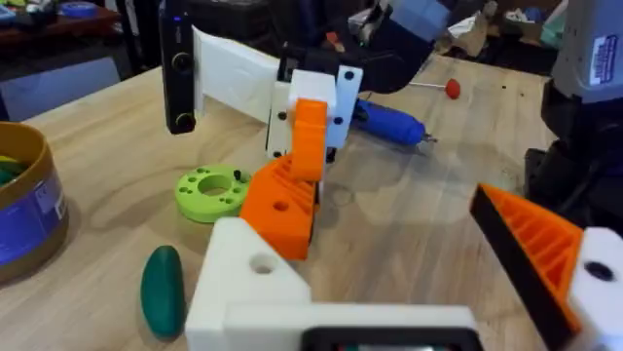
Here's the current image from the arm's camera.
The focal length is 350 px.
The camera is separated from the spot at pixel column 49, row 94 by 132.9 cm.
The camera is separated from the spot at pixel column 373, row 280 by 34.5 cm.
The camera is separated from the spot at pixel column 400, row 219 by 41.4 cm.
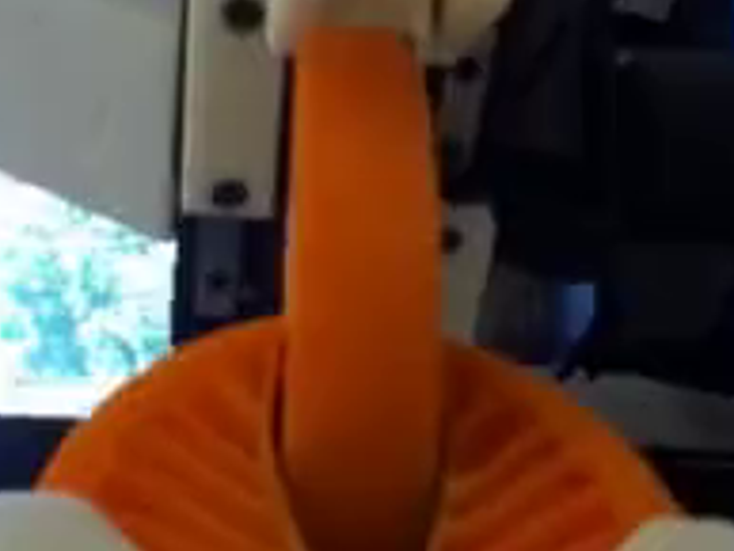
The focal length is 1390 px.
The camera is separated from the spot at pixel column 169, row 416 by 14.7 cm.
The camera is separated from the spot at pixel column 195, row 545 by 13.0 cm.
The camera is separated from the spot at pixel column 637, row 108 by 40.6 cm.
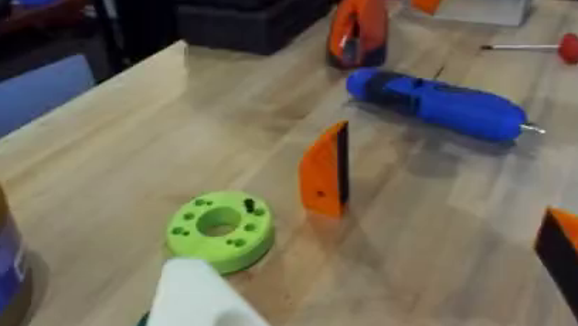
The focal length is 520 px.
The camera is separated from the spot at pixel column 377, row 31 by 68.8 cm.
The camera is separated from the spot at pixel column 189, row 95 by 68.5 cm.
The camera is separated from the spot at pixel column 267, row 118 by 61.4 cm.
